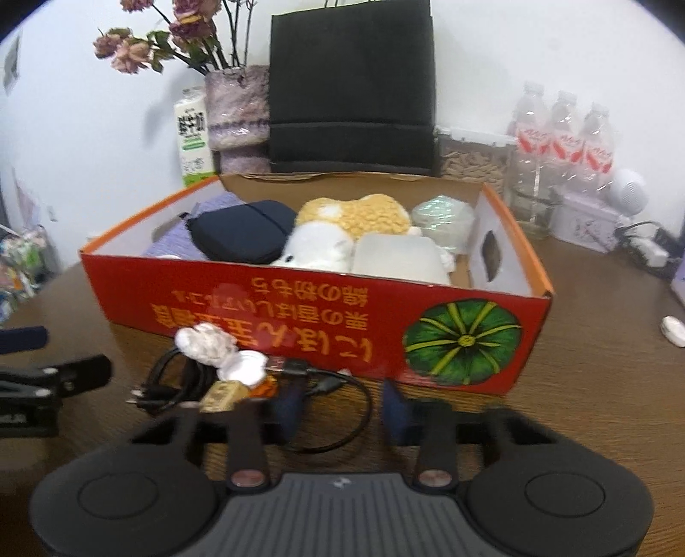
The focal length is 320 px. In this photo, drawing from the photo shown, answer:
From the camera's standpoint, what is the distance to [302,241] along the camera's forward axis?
236 millimetres

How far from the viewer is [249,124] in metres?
0.450

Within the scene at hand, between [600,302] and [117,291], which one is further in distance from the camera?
[600,302]

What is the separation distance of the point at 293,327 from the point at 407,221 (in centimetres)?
15.3

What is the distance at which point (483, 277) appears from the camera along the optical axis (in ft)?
0.775

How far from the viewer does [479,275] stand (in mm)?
249

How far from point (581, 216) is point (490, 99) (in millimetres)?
243

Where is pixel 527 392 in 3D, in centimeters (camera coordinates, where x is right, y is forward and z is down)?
(11.4, 17.0, 5.1)

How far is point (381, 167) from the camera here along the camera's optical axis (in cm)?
42.8

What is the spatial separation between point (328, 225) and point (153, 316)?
0.153 meters

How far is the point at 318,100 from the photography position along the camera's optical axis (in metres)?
0.401

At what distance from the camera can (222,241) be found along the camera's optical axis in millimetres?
221

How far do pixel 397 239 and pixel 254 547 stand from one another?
21.5 cm

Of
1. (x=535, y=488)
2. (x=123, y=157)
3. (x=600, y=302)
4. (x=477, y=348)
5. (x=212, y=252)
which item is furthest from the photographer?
(x=123, y=157)

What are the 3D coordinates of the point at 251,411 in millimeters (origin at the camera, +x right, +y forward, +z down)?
(-26, 84, 29)

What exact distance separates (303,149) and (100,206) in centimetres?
90.6

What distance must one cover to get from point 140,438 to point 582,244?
509mm

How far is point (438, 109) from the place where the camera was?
1.457 feet

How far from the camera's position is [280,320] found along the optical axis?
6.75 inches

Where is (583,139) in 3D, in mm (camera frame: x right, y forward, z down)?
(385, 345, -272)

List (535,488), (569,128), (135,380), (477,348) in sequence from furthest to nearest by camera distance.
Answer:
1. (569,128)
2. (135,380)
3. (477,348)
4. (535,488)

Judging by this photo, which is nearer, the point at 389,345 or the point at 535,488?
the point at 535,488

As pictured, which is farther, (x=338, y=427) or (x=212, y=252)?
(x=212, y=252)
